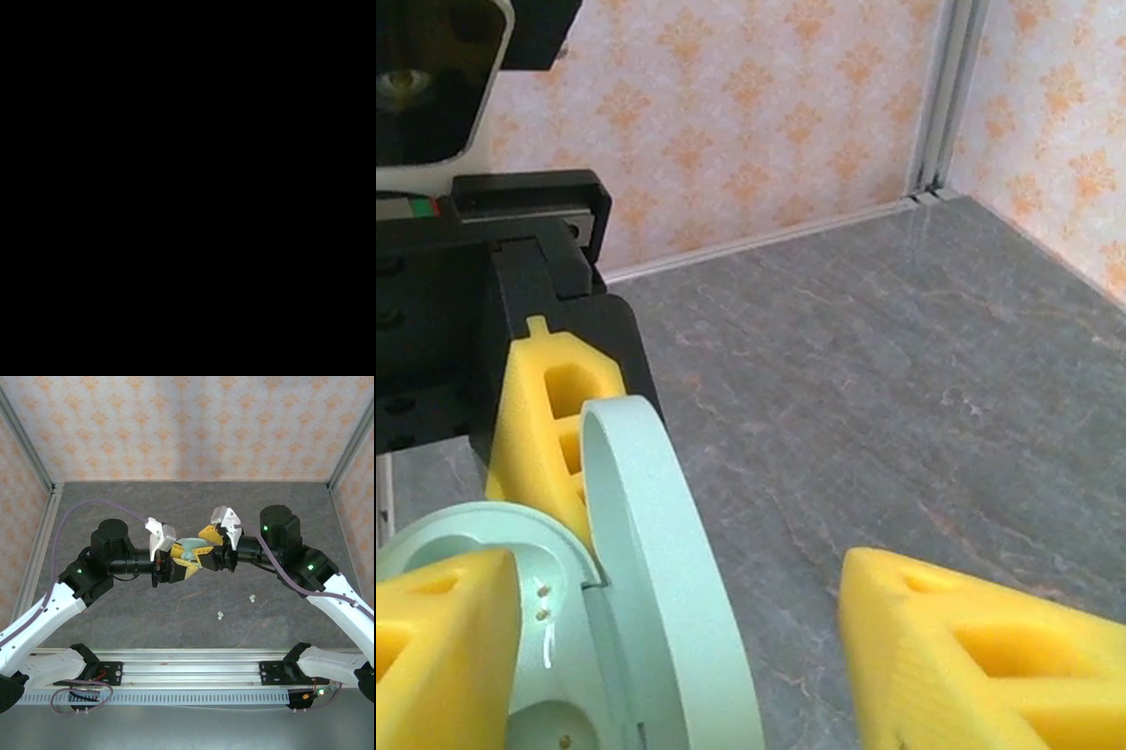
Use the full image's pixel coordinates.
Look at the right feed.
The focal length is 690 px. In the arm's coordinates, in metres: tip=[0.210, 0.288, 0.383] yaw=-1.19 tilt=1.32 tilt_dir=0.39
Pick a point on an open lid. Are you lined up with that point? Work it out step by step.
Open lid: pixel (656, 576)
Where the gripper would land if it went straight down: (680, 582)
Error right in the image ~ -0.002 m
Error up in the image ~ -0.009 m
Image right, in the arm's axes = (cos(yaw), sin(yaw)) = (cos(-1.19), sin(-1.19)) = (0.372, -0.928)
Image up, in the arm's axes = (-sin(yaw), cos(yaw)) = (0.928, 0.372)
Move = error right * image right + error up * image up = -0.002 * (0.372, -0.928) + (-0.009) * (0.928, 0.372) = (-0.009, -0.001) m
New position = tip + move = (0.210, 0.288) + (-0.009, -0.001) = (0.201, 0.287) m
Distance to move = sqrt((-0.009)**2 + (-0.001)**2) = 0.009 m
Lined up (within 0.02 m)? 0.009 < 0.02, so yes
